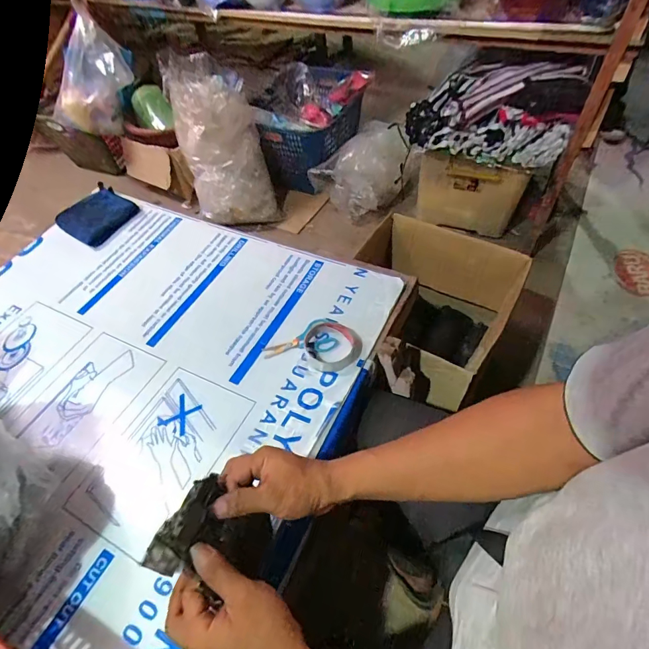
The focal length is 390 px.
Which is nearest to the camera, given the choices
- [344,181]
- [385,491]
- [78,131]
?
[385,491]

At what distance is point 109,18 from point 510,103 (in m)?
1.380

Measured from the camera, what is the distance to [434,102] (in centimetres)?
112.8

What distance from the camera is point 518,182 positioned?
1.231m

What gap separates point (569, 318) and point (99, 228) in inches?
51.10

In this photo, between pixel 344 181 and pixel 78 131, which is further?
pixel 78 131

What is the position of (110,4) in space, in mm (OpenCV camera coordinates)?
(-731, -1091, 1344)

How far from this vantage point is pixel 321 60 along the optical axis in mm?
2461

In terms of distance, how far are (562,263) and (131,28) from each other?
1.747 metres

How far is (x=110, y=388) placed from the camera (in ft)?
2.116

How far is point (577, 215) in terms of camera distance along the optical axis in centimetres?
142.2

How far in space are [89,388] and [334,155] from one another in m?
1.139

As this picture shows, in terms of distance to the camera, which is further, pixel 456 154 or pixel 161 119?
pixel 161 119

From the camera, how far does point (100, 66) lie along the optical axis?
1.409 metres

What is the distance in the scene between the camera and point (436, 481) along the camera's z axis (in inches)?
14.18

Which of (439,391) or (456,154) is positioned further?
(456,154)

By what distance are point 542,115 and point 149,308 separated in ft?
3.529

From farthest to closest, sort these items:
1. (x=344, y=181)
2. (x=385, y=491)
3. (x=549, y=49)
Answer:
(x=344, y=181), (x=549, y=49), (x=385, y=491)

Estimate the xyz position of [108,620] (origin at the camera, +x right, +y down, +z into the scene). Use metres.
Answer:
(-0.245, 0.336, 0.448)

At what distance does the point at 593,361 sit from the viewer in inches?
12.09

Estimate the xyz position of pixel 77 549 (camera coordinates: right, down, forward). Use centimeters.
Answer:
(-31.4, 28.7, 50.2)

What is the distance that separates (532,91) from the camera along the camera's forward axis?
3.344 feet

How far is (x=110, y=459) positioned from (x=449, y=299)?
0.831 m
